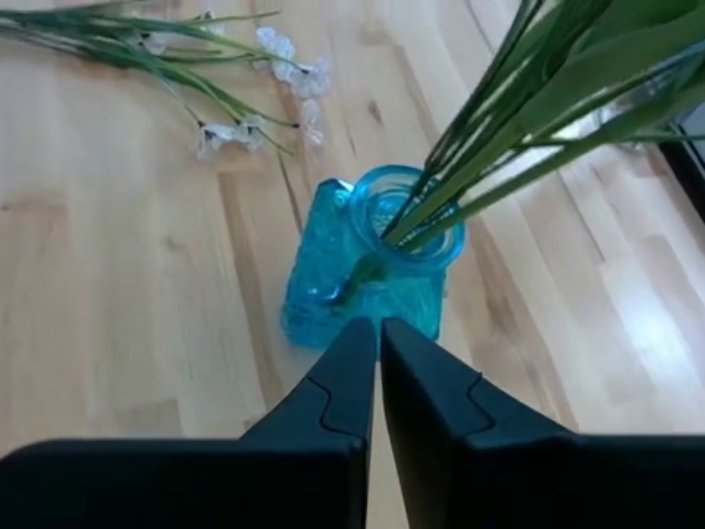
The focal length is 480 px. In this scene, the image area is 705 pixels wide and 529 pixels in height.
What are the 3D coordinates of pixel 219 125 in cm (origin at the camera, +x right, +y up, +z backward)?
(-8.9, 9.3, -31.6)

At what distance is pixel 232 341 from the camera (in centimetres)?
26.4

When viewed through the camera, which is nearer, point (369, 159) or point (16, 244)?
point (16, 244)

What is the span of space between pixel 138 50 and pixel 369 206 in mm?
237

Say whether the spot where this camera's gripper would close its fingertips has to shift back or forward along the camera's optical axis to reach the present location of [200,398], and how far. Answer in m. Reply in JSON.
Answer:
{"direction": "forward", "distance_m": 0.138}

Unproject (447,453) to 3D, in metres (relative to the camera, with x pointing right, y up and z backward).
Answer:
(0.013, -0.026, -0.065)

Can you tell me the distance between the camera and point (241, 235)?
29.2 centimetres

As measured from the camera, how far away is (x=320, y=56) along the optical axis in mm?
372

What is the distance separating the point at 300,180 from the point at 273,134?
0.129ft

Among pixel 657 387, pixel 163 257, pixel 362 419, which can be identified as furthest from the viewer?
pixel 657 387

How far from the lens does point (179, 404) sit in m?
0.24

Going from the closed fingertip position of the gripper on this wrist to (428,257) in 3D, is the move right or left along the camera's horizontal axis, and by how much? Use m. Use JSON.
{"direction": "right", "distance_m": 0.020}

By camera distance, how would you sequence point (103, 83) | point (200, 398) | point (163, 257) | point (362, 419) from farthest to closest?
1. point (103, 83)
2. point (163, 257)
3. point (200, 398)
4. point (362, 419)

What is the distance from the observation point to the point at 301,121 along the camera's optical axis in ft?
1.12

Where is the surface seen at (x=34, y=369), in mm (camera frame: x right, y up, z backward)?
(-157, -52, -231)

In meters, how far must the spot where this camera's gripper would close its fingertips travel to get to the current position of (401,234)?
0.07

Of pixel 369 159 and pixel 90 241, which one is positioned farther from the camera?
pixel 369 159

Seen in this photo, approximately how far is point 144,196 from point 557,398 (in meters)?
0.29

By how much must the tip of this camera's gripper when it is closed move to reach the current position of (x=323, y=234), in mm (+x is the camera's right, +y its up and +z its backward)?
(-20, 31, -94)

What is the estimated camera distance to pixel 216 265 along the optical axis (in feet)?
0.92

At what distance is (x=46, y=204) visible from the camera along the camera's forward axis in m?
0.26

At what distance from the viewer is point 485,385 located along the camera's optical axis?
0.07 metres

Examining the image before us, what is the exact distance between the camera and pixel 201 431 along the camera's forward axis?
0.794 ft

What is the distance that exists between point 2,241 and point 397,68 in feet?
1.00

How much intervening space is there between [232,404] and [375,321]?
0.340 feet

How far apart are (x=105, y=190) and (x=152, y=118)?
61 mm
